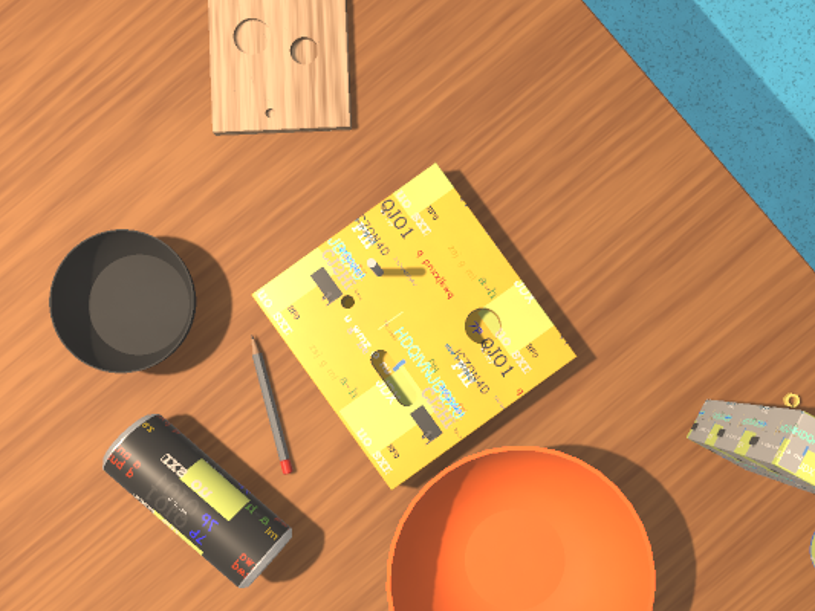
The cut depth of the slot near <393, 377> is 1.4 cm.
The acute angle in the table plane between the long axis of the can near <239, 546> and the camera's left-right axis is 41 degrees.
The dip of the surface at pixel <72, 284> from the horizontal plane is 65 degrees.
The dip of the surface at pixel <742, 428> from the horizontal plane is 90 degrees.
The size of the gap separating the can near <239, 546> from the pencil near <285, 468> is 2.5 cm.
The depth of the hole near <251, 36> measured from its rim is 0.4 cm.
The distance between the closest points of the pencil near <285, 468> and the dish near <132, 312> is 4.2 cm.
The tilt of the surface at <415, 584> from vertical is 34 degrees.
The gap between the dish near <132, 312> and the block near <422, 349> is 3.9 cm.
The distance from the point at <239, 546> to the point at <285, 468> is 6.8 cm.
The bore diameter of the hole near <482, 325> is 2.6 cm.
